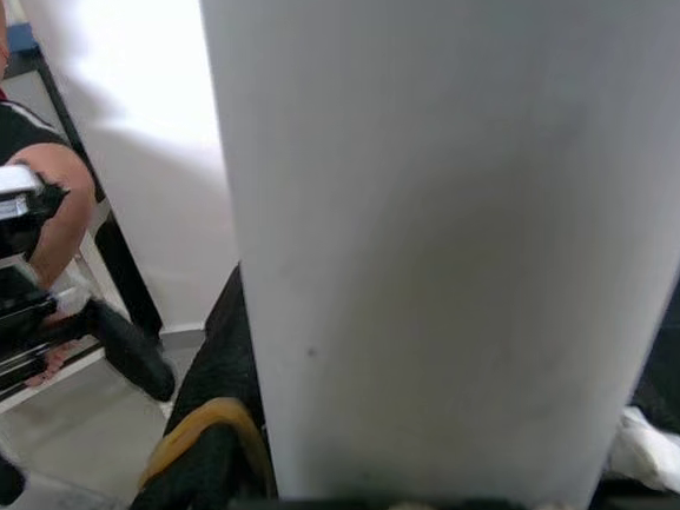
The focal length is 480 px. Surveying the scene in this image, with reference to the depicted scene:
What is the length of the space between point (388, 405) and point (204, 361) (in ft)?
0.093

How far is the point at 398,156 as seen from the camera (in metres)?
0.047

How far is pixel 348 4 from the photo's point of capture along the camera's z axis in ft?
0.140

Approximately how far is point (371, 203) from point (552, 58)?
22mm

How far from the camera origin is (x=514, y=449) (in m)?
0.061

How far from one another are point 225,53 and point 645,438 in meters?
0.075

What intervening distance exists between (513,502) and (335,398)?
0.028 metres

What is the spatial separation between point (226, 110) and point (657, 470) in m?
0.074

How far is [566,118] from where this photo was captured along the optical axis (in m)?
0.043

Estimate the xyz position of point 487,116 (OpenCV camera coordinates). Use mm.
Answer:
(14, -13, 44)

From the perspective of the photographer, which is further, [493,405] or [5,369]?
[5,369]

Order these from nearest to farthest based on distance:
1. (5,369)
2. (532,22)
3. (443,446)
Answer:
(532,22)
(443,446)
(5,369)

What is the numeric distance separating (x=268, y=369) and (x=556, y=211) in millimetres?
43

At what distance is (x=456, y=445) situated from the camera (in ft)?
0.202

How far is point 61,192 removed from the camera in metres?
0.210

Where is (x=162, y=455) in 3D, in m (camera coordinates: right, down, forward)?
(-0.025, 0.028, 0.066)

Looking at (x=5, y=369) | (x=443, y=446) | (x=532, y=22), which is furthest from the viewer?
(x=5, y=369)

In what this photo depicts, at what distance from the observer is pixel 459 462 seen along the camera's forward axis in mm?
63

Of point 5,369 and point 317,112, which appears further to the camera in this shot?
point 5,369

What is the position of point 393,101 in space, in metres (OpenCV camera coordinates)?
(0.005, -0.015, 0.045)

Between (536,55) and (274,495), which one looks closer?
(536,55)

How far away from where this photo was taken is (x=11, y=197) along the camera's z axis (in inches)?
7.55

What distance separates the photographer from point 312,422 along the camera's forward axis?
66 mm
